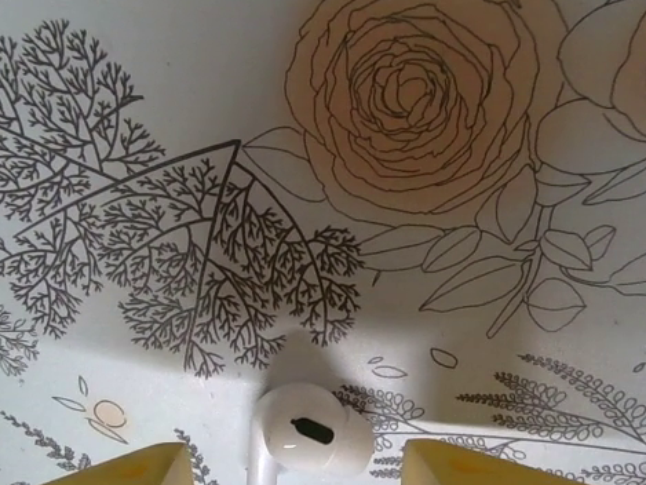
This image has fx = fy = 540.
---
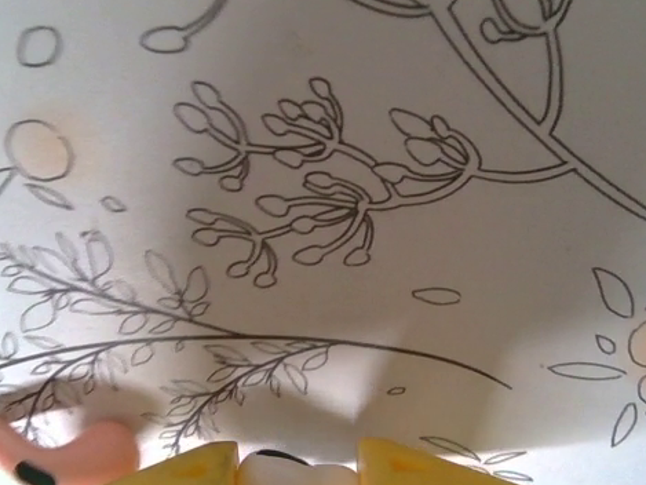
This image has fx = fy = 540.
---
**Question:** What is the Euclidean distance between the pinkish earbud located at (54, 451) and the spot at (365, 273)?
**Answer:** About 62 mm, straight-line.

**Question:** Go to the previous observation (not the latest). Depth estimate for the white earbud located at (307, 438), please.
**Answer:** Maybe 95 mm.

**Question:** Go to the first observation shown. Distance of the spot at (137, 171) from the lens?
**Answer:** Depth: 93 mm.

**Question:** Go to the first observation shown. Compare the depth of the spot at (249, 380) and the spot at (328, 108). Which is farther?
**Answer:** The farther one is the spot at (249, 380).

